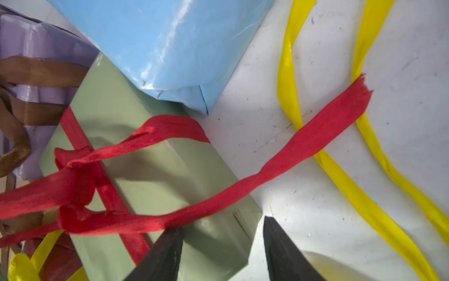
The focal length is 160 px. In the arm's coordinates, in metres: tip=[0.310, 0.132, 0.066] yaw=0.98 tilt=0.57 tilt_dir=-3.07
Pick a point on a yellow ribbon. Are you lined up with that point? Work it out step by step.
Yellow ribbon: pixel (371, 213)
Going straight down, the gripper lands at: (222, 227)
Offset right in the image ≈ 0.091 m
Offset up in the image ≈ 0.002 m
Image right, in the arm's axes = (cos(yaw), sin(yaw)) = (cos(0.98), sin(0.98)) = (0.557, 0.830)
Image up, in the arm's axes = (-sin(yaw), cos(yaw)) = (-0.830, 0.557)
Move = offset right × image right + offset up × image up = 0.091 × (0.557, 0.830) + 0.002 × (-0.830, 0.557) = (0.049, 0.077) m
Goal = tip + move = (0.310, 0.132) + (0.049, 0.077) = (0.359, 0.209) m
Distance to move = √(0.049² + 0.077²) = 0.091 m
Lined up (within 0.02 m)? 0.091 ≥ 0.02, so no
